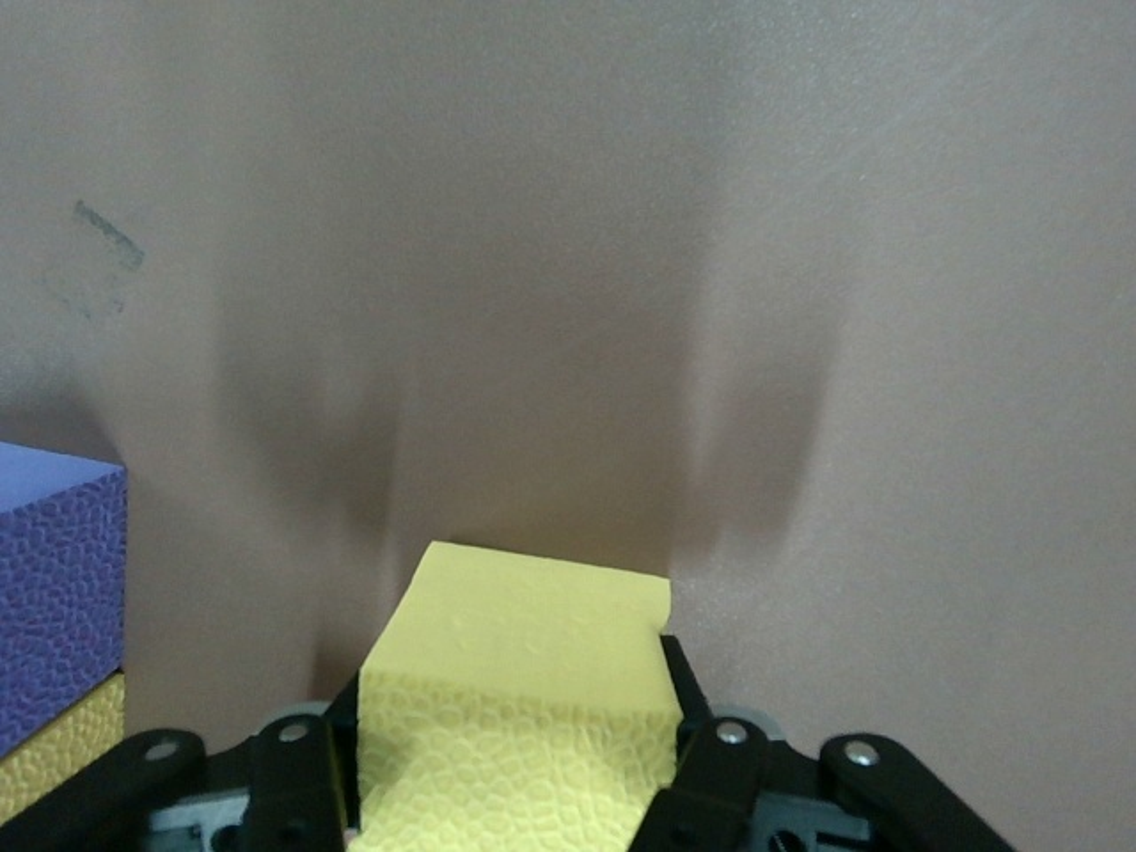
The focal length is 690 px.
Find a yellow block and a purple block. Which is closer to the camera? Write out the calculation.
Yellow block: pixel (519, 709), depth: about 11.5 cm
Purple block: pixel (61, 501), depth: about 16.0 cm
Comparison: 11.5 < 16.0
Answer: yellow block
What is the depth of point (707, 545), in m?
0.17
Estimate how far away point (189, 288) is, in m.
0.17
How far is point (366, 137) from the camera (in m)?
0.16
